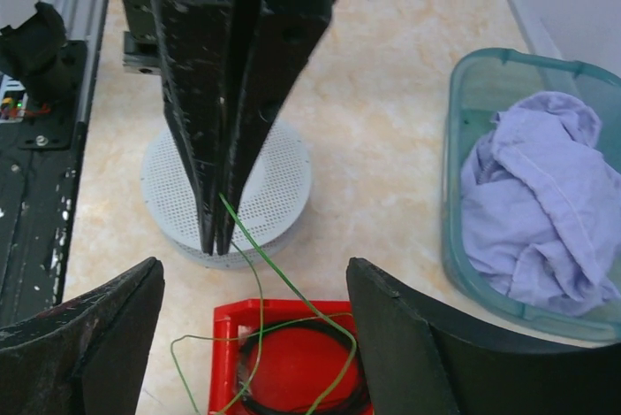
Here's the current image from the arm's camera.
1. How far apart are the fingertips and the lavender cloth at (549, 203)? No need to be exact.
I'd put it at 42 cm.
